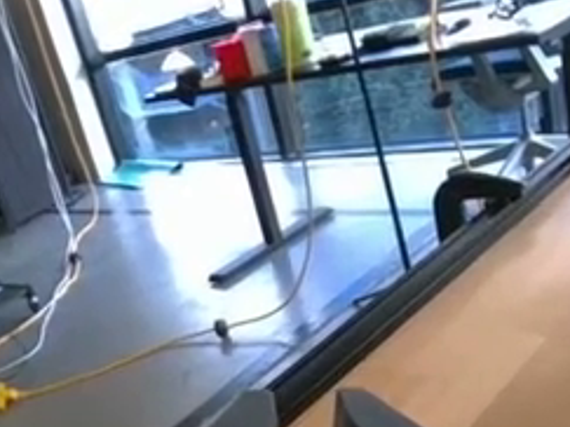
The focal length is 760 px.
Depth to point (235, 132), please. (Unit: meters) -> Around 3.340 m.
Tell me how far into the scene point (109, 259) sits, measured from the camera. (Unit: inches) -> Around 148.0 in.
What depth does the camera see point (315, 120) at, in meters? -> Around 4.050 m.
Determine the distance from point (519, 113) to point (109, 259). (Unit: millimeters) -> Around 2048 mm.
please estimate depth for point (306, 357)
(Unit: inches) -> Around 19.1 in.
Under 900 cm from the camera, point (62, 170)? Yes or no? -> Yes.
